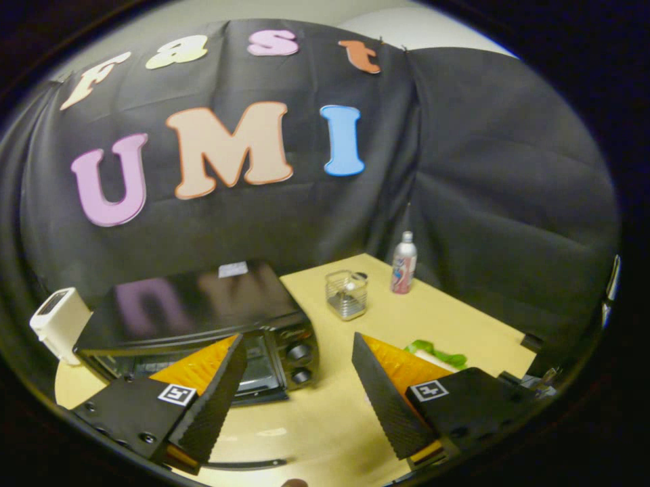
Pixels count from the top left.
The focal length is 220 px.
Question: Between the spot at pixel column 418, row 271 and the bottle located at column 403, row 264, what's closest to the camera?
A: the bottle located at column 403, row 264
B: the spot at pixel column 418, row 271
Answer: A

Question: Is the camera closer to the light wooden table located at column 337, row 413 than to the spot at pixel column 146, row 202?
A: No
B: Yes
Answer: B

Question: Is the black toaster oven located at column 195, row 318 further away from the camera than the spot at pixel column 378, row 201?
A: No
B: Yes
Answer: A

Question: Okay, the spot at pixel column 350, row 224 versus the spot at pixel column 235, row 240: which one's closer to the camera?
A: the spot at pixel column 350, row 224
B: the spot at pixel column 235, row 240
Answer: B

